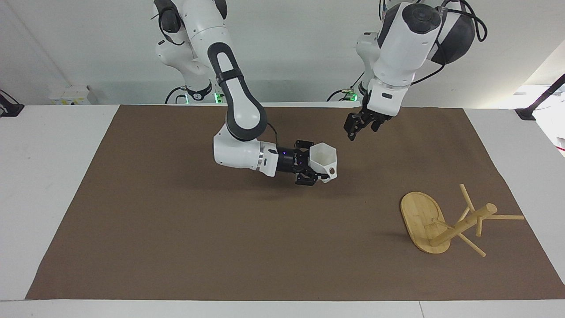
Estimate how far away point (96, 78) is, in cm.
182.1
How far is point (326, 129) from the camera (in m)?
1.170
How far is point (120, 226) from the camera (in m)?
0.900
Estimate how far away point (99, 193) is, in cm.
96.6
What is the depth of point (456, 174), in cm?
104.7
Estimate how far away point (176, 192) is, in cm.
98.1
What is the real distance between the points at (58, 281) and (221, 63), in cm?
78.7
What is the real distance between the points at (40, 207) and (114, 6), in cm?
111.0
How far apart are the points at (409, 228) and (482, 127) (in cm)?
65.9
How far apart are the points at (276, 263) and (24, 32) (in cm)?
190.3
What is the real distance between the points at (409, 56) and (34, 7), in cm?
190.7
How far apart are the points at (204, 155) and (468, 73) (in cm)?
189.6
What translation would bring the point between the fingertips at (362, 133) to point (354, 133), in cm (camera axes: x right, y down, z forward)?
-3.7, 0.4, -5.6
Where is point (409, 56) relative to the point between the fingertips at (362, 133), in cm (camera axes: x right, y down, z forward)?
1.1, -11.8, -26.2
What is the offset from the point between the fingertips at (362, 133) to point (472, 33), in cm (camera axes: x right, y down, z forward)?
14.5, -17.3, -23.6
